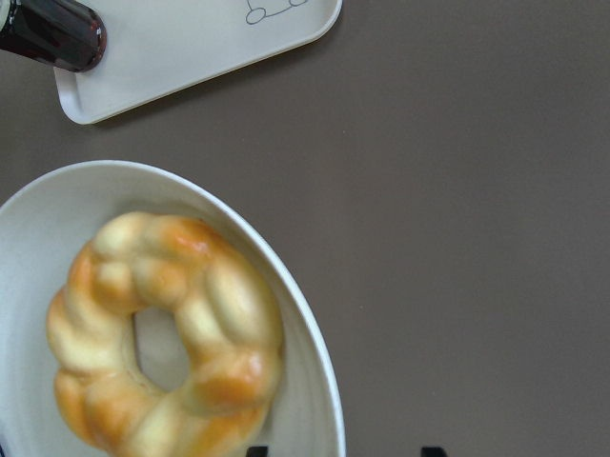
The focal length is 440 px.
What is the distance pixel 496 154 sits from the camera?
0.318 metres

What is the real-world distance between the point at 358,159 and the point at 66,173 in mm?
223

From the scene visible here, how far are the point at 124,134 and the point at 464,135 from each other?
12.63 inches

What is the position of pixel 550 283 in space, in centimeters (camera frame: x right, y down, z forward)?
(17.2, 4.0, 31.0)

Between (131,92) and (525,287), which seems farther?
(131,92)

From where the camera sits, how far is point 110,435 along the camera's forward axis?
0.669ft

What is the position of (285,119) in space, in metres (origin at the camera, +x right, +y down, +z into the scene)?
(-0.018, -0.092, 0.376)

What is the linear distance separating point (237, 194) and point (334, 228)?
0.095 metres

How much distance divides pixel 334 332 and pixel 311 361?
0.668 feet

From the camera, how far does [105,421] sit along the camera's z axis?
20.5 centimetres

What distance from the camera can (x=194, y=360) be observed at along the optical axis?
0.189 meters

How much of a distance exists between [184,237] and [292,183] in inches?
7.81

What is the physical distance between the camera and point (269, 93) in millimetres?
380

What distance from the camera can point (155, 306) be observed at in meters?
0.202

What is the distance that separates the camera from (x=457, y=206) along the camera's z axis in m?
0.330

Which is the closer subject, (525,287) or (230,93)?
(525,287)

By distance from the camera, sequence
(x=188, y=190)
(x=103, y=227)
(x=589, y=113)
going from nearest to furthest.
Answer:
(x=188, y=190) → (x=103, y=227) → (x=589, y=113)

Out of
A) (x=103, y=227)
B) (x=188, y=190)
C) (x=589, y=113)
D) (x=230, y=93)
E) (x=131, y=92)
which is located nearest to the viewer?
(x=188, y=190)

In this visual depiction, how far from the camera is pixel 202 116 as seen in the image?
40.6 centimetres

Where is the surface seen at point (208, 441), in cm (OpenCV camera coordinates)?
(-4.2, 9.2, 18.9)

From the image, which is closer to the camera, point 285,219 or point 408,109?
point 408,109

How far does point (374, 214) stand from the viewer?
0.353 metres

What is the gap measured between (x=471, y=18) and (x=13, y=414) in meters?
0.383
